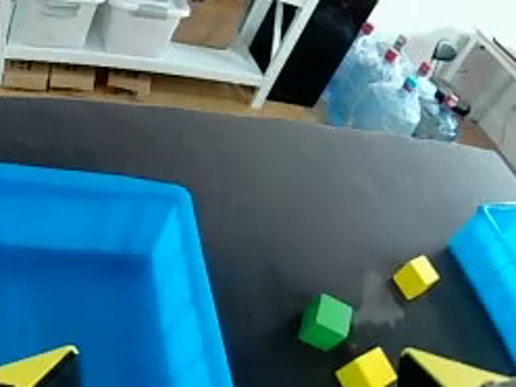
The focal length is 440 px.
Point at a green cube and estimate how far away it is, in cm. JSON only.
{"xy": [327, 321], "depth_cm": 31.8}
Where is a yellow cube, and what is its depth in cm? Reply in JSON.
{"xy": [369, 373], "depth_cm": 29.8}
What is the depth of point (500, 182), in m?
0.747
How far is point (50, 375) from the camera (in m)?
0.087
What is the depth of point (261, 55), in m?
1.862
